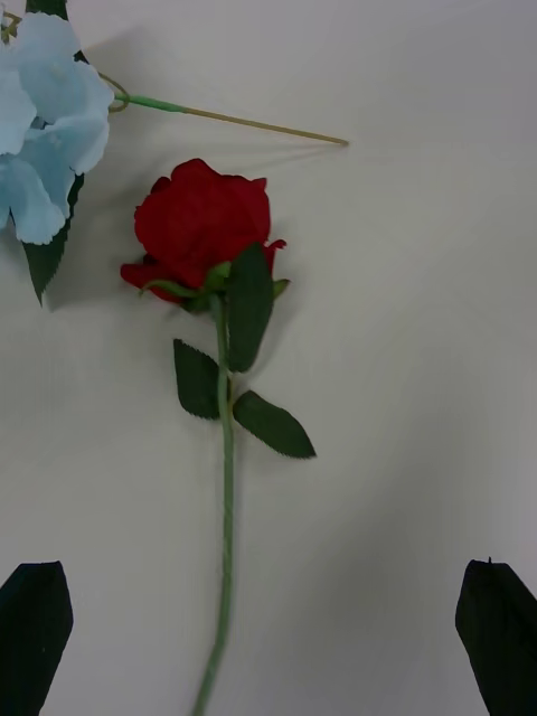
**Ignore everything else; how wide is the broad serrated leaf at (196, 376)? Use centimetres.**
roughly 2.4 cm

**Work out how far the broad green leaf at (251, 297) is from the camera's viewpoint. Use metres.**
roughly 0.235 m

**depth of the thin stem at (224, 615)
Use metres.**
roughly 0.239 m

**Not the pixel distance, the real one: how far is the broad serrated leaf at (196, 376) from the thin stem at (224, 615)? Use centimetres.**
roughly 13.3 cm

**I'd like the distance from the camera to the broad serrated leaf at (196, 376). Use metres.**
roughly 0.257 m

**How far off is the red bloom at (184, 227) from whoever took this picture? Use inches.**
roughly 8.7 in

